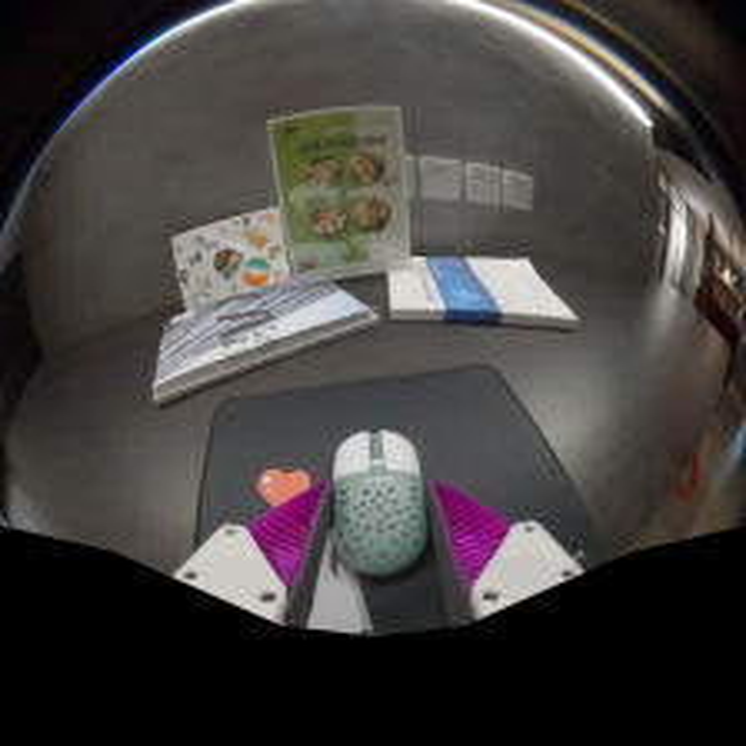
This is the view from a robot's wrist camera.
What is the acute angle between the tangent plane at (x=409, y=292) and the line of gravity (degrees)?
88
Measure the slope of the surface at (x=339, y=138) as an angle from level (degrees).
89
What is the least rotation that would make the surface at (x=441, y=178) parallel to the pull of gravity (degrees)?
2
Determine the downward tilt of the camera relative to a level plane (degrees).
39
